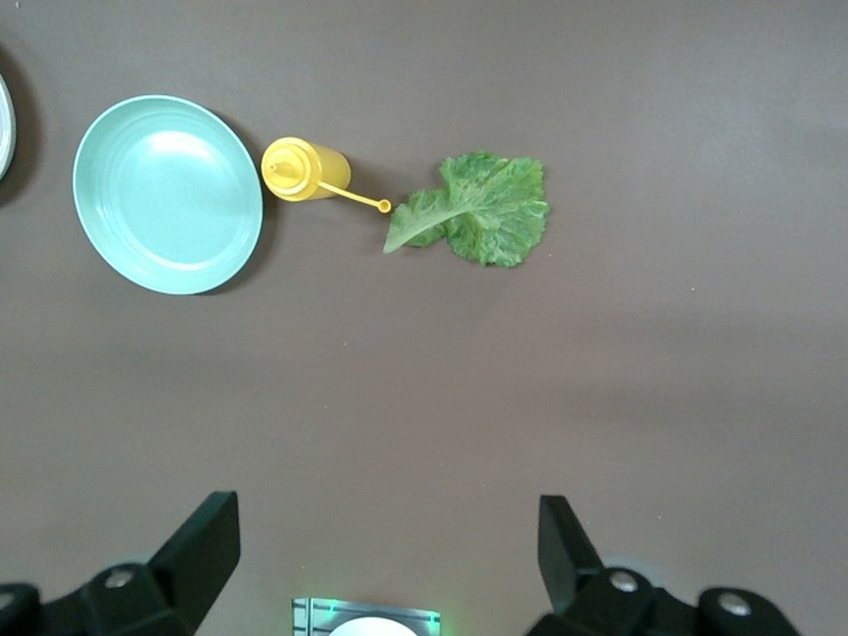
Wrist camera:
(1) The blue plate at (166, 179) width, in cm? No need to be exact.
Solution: 20 cm
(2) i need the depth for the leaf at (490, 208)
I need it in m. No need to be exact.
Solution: 0.52 m
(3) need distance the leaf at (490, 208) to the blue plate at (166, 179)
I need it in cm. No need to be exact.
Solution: 34 cm
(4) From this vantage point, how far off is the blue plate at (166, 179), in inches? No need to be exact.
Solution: 21 in
